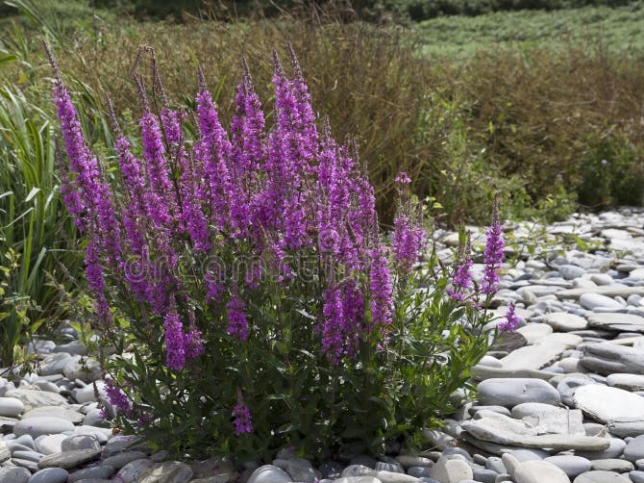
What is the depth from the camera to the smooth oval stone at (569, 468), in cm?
277.1
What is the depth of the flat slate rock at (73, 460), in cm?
300.0
